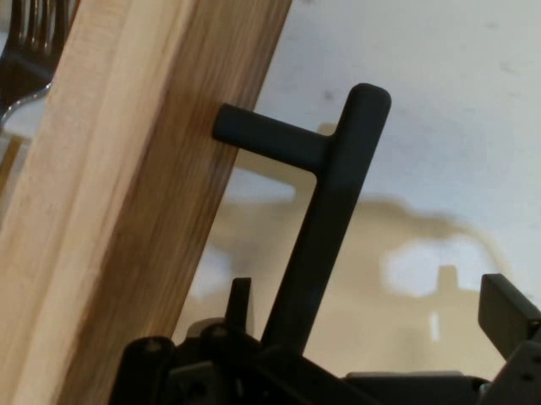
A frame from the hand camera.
What distance is the black T-bar handle at [339, 180] from the camera at?
17.2 cm.

Range to the spot at pixel [415, 204]?
23.6 cm.

What is the distance between the spot at pixel [415, 204] and the spot at pixel [436, 267], measured point to point?
3.0 cm.

